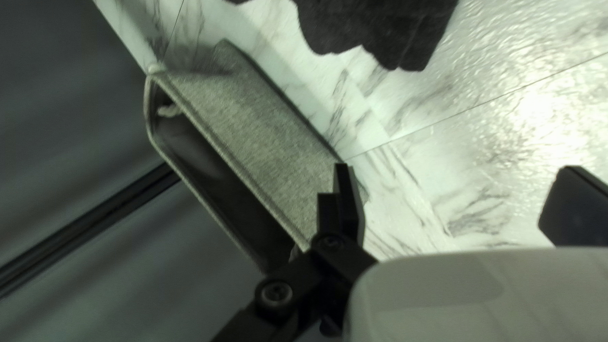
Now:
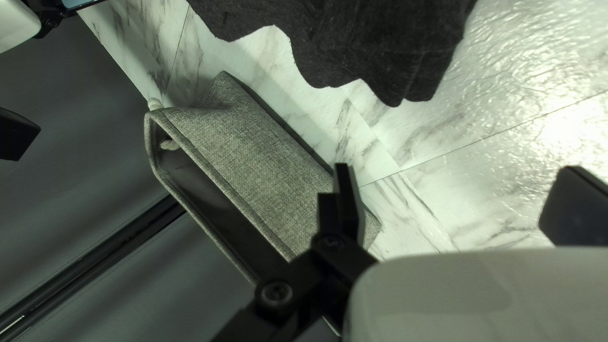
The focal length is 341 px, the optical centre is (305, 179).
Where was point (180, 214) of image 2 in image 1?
[174, 182]
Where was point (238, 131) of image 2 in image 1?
[238, 97]
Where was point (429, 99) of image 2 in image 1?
[422, 69]
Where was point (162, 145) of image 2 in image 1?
[160, 111]
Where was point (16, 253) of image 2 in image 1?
[7, 212]
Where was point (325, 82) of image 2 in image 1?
[327, 47]
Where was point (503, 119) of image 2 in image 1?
[486, 91]
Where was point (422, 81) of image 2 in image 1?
[418, 49]
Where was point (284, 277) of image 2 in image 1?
on the gripper
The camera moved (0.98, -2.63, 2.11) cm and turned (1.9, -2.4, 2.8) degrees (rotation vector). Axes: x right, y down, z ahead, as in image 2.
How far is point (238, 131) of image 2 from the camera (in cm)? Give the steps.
In image 1: (238, 97)
Lens distortion: small
Without the rotation = (238, 97) rotated by (-1.9, 2.4, -2.8) degrees = (250, 112)
Shift in y = 112 - 131 = -19 px
Pixels from centre = 112 - 179 = -67 px
Depth = (focal length * move down - pixels from centre * move ahead) / shift = (341 * (-2.63) - (-67) * 2.11) / (-19) = (-896.83 - (-141.37)) / (-19) = -755.46 / (-19) = 39.8 cm
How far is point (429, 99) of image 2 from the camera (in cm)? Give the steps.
In image 1: (422, 69)
Lens distortion: small
Without the rotation = (422, 69) rotated by (-1.9, 2.4, -2.8) degrees = (432, 74)
Shift in y = 74 - 99 = -25 px
Pixels from centre = 74 - 179 = -105 px
Depth = (focal length * move down - pixels from centre * move ahead) / shift = (341 * (-2.63) - (-105) * 2.11) / (-25) = (-896.83 - (-221.55)) / (-25) = -675.28 / (-25) = 27.0 cm
